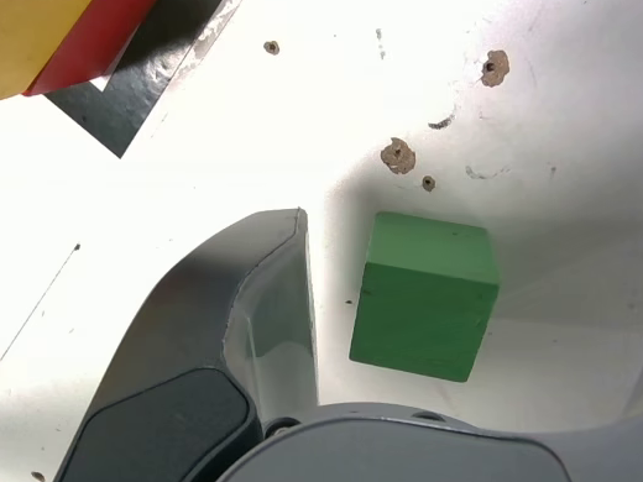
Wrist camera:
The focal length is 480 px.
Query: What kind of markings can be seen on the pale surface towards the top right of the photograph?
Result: Small brown holes and dark scuffs
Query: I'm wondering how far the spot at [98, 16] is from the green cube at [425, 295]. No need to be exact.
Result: 12 centimetres
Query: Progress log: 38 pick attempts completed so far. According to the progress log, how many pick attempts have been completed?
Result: The log records 38 completed pick attempts.
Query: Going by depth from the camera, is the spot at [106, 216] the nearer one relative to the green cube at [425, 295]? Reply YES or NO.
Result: NO
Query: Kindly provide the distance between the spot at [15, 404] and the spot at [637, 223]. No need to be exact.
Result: 33 centimetres
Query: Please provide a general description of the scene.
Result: A green block rests on a worn, pale surface beside the grey parts of a gripper. In the upper left corner, something with yellow and red faces is partly visible next to a dark, shiny area. Strong light falls across the surface, leaving some areas very bright and others in shadow.
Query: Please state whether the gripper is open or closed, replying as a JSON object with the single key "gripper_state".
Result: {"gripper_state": "open"}
